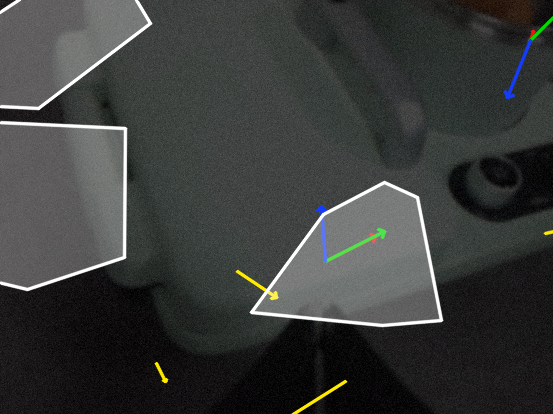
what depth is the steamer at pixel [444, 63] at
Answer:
roughly 34.6 centimeters
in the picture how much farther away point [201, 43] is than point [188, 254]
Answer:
roughly 9.1 centimeters
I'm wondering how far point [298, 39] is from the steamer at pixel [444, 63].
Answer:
roughly 10.1 centimeters
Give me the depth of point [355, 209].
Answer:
roughly 29.4 centimeters
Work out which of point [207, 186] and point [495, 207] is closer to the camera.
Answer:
point [207, 186]
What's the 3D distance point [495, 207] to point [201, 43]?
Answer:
roughly 21.6 centimeters
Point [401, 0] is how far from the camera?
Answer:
roughly 34.3 centimeters
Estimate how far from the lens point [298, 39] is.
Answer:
roughly 37.8 centimeters
